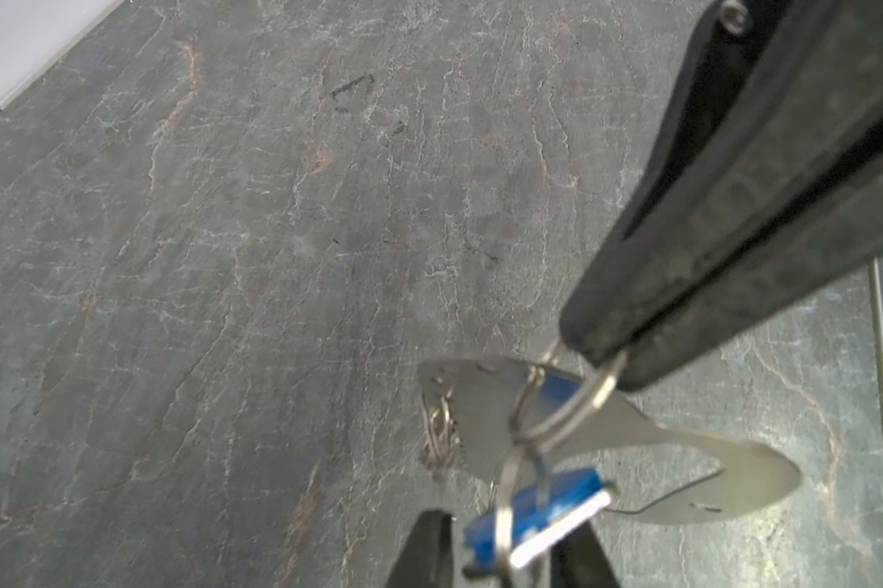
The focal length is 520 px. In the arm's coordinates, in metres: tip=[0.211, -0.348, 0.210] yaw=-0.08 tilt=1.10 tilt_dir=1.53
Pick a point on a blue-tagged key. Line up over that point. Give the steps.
Blue-tagged key: pixel (582, 495)
Spot straight below the gripper: (486, 544)
Gap right in the picture ≈ 0.016 m
Gap up in the picture ≈ 0.004 m
Picture right, in the arm's axes = (cos(yaw), sin(yaw)) = (cos(-0.08), sin(-0.08)) = (0.997, -0.080)
Picture up, in the arm's axes = (-sin(yaw), cos(yaw)) = (0.080, 0.997)
Move = gap right * picture right + gap up * picture up = 0.016 * (0.997, -0.080) + 0.004 * (0.080, 0.997) = (0.016, 0.003) m
New position = tip + move = (0.211, -0.348) + (0.016, 0.003) = (0.227, -0.345) m
Length of the move = sqrt(0.016^2 + 0.003^2) = 0.016 m
Lined up before moving (within 0.02 m)? 0.016 < 0.02, so yes
